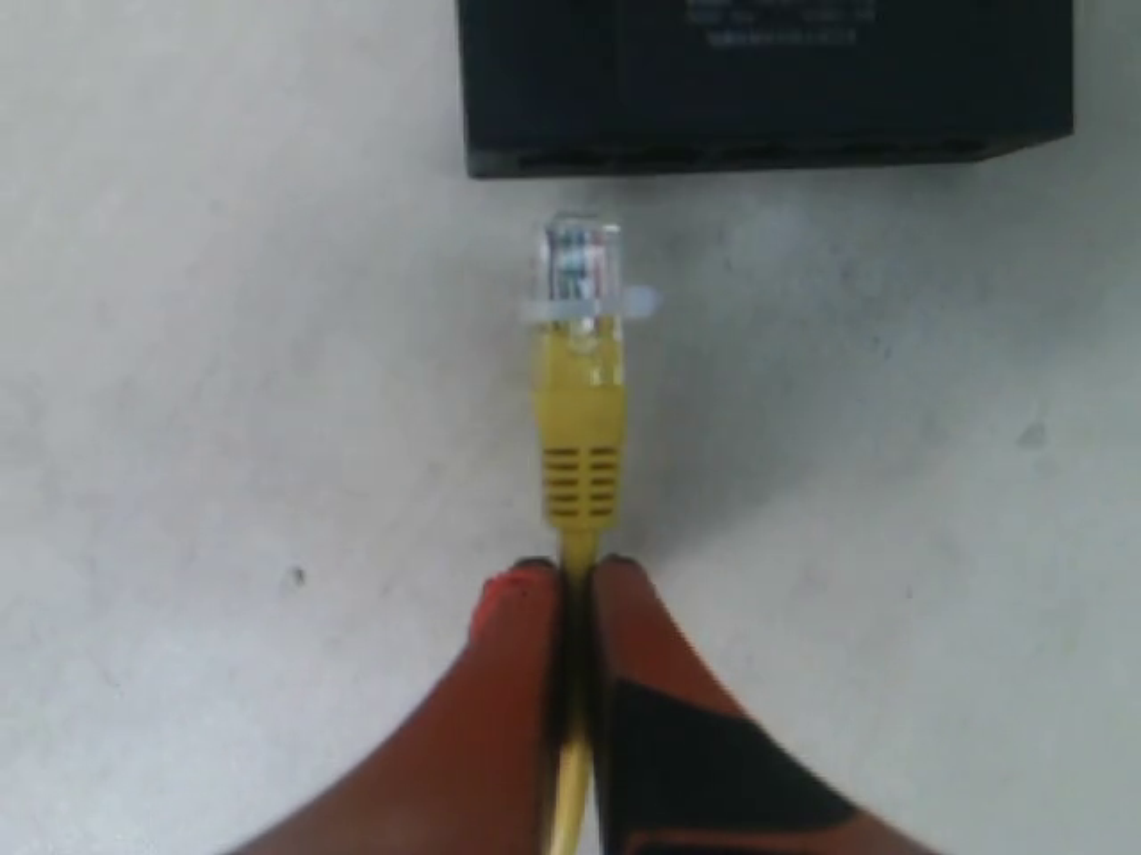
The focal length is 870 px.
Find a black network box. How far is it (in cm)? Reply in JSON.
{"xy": [580, 88], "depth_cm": 10.8}
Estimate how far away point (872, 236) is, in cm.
13.8
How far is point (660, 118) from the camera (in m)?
0.109
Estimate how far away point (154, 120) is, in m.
0.123
